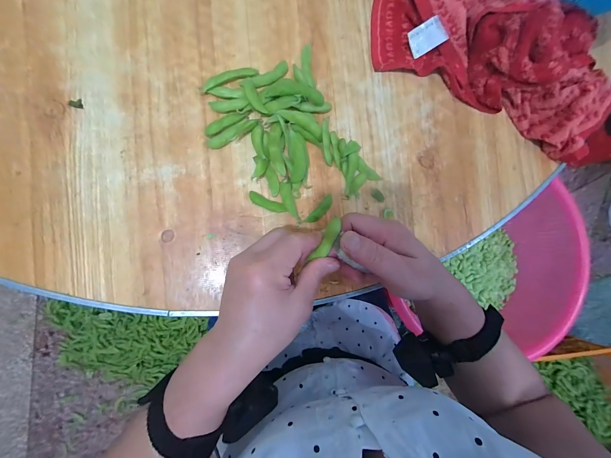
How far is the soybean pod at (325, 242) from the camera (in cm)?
22.3
